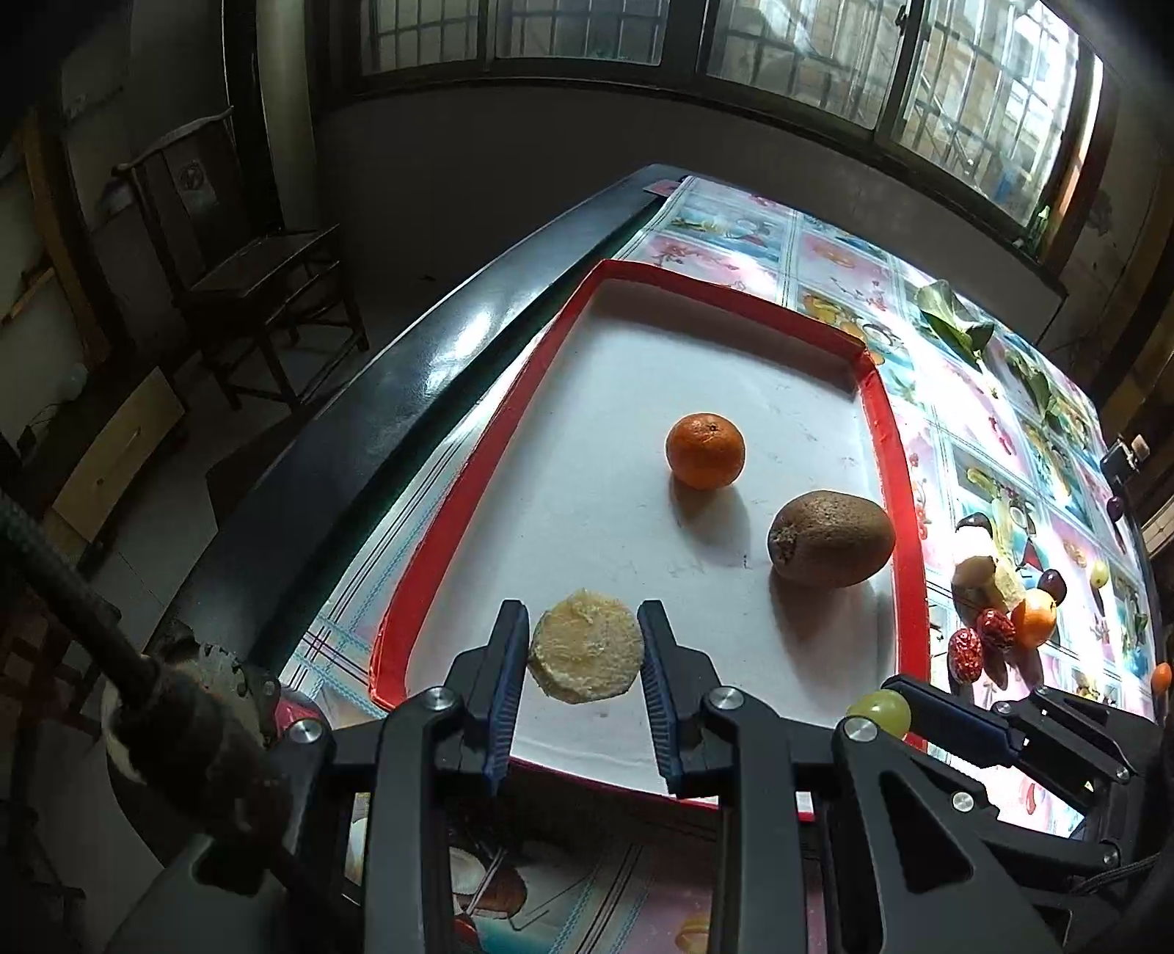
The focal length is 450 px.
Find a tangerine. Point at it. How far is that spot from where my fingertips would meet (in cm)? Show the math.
Where the fingertips would meet: at (581, 614), depth ≈ 13.1 cm
Tangerine: at (703, 448), depth ≈ 18.6 cm
Ahead = object depth − fingertip depth = 18.6 − 13.1 = 5.5 cm
Right of the fingertips ≈ 5.1 cm
Down from the fingertips ≈ -5.5 cm
Straight-line distance = √(ahead² + right² + down²) = √(5.5² + 5.1² + (-5.5)²) = 9.3 cm
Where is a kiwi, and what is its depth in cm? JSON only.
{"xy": [829, 541], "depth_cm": 15.1}
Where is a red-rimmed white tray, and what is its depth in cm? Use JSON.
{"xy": [564, 498], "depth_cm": 19.9}
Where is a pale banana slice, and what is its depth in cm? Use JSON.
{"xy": [588, 643], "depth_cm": 10.8}
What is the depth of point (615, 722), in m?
0.15
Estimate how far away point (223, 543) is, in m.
0.17
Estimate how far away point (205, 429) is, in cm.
110.0
